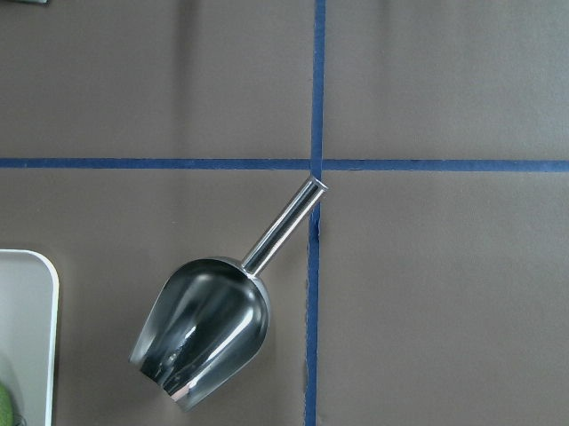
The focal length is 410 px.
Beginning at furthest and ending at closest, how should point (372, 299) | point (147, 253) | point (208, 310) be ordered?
1. point (147, 253)
2. point (372, 299)
3. point (208, 310)

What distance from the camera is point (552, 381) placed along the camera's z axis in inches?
13.88

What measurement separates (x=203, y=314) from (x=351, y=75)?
0.830 feet

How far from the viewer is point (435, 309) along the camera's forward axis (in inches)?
14.37

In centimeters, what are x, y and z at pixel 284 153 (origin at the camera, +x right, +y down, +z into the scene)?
(-0.1, -5.5, 38.6)

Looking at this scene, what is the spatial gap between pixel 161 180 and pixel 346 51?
0.214 meters

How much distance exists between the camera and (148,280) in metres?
0.394

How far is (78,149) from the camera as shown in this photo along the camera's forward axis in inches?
16.00

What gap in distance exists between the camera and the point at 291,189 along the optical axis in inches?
15.08

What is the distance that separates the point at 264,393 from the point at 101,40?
37.8 centimetres

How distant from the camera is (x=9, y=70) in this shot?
419mm

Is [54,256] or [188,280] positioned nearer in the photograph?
[188,280]

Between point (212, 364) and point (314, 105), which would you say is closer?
point (212, 364)

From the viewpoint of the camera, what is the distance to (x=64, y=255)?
0.402 meters

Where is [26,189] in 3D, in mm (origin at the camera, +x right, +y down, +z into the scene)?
(-259, -22, 410)

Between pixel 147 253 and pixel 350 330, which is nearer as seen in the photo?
pixel 350 330

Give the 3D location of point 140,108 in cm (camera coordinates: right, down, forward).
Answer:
(-14.1, -10.1, 40.2)

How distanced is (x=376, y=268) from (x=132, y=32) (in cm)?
33.0

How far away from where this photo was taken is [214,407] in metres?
0.380

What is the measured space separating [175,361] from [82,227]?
0.527ft

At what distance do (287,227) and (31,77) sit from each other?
0.311 m

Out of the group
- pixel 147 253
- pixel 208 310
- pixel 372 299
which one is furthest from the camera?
pixel 147 253

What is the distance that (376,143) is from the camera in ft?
1.238
